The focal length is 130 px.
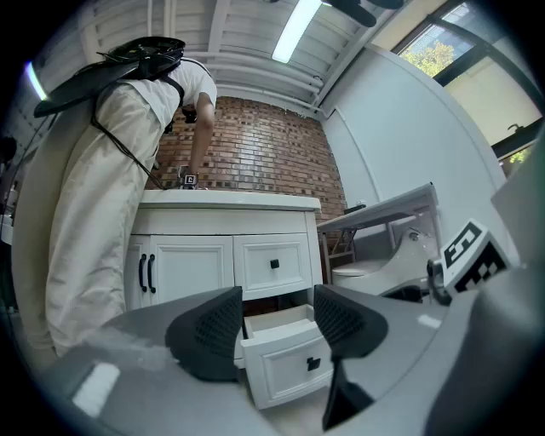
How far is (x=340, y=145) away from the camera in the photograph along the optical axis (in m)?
1.23

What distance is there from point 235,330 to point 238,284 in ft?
1.14

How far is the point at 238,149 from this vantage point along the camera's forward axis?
1.00 meters

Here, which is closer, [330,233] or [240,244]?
[240,244]

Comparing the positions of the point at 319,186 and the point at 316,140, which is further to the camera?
the point at 316,140

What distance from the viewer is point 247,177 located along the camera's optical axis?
96.4 cm

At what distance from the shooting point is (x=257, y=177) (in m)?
0.99

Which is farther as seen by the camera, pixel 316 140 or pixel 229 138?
pixel 316 140

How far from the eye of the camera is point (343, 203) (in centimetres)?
119.4

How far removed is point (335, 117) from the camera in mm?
1234

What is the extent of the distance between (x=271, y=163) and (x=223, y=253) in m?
0.90

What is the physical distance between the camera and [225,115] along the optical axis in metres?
1.06

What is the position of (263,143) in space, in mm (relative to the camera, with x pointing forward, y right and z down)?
(1095, -97, -704)

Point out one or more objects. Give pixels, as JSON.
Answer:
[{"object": "drawer", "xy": [285, 358]}]

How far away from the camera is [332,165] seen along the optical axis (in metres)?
1.28

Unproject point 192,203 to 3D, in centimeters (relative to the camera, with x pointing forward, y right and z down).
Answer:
(36.9, -25.8, -5.0)

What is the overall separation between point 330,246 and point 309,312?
67.8cm

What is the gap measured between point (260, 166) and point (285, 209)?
678 millimetres
